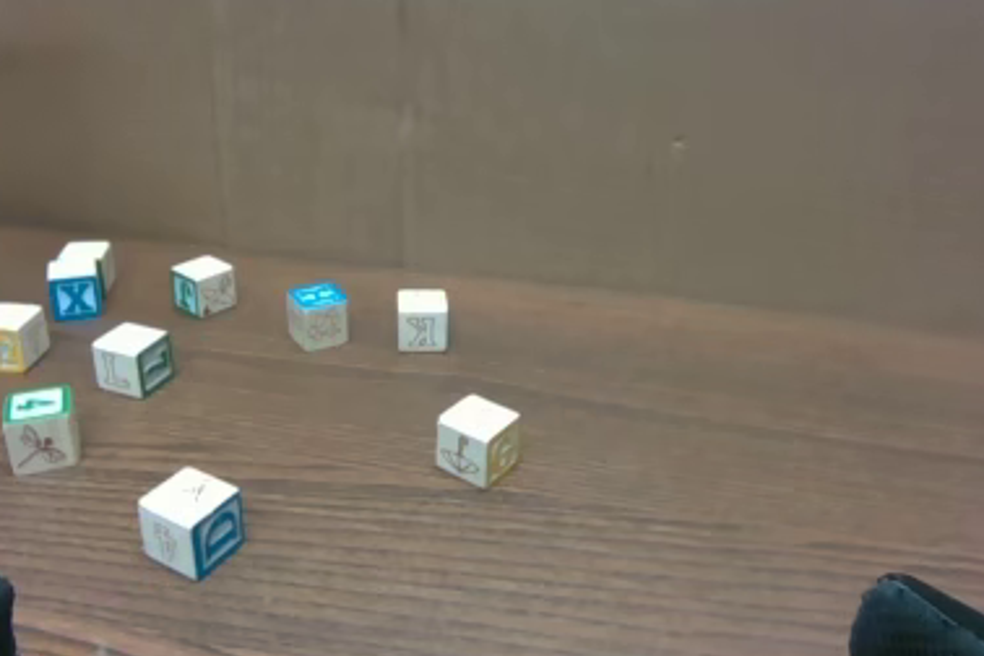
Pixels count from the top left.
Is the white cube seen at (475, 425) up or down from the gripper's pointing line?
Move down.
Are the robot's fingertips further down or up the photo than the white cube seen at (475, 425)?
In the photo, the robot's fingertips appear further down.
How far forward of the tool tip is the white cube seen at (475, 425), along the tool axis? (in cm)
27.4 cm or so.
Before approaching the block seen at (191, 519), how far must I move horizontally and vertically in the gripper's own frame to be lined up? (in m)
The gripper should go 0.107 m to the left and 0.148 m down.
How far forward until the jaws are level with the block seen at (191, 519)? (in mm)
201 mm or so.
